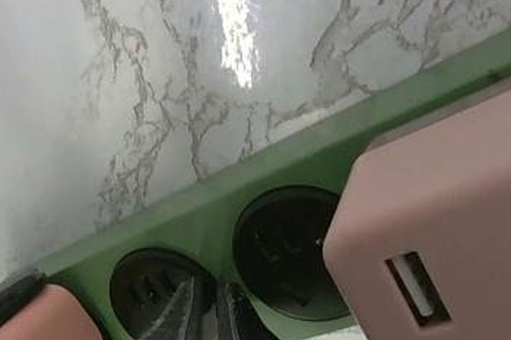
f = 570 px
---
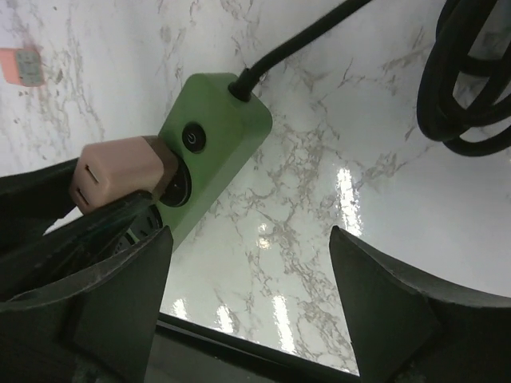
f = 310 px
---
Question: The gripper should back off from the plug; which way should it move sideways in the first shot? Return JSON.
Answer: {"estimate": "left"}

